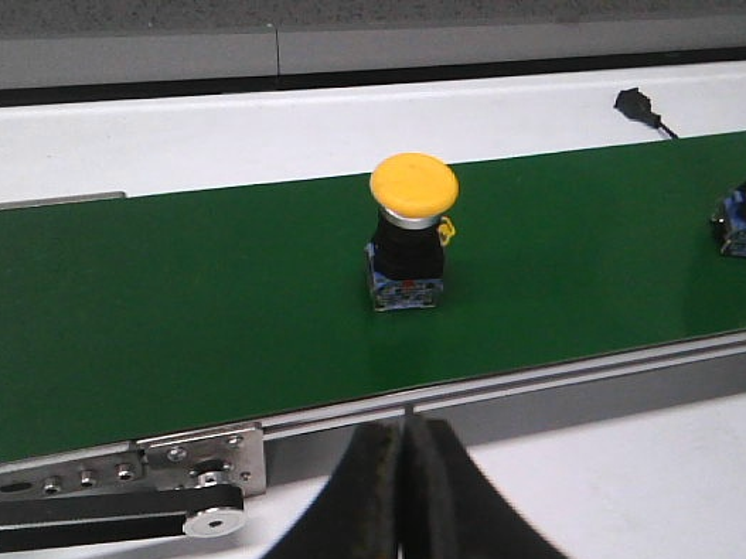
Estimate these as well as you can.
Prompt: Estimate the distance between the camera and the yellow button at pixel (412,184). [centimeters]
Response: 29.4 centimeters

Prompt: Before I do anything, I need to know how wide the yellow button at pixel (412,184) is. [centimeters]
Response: 3.7 centimeters

